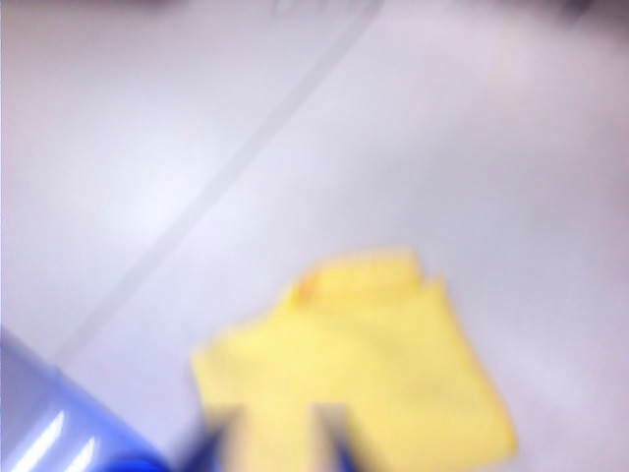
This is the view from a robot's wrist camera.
Give me the depth of the point at (193,275). Answer in centimetres. A rough figure will do. Number only.
=> 35
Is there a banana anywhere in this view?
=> No, there is no banana in view.
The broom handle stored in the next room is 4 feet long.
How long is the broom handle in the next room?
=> 4 feet
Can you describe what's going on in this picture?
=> A folded yellow cloth lies on a pale, whitish surface with a thin grey line running diagonally across it. The tips of a gripper reach in from the bottom edge, and a shiny blue object shows in the lower left corner. The whole view is rather blurry.
is the point at (593,193) nearer to camera compared to the rag located at (364,364)
Reply YES or NO.
=> NO
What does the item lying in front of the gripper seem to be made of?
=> It seems to be made of soft fabric.
Is the point at (615,261) less than 20 cm out from the lens? Reply YES or NO.
=> NO
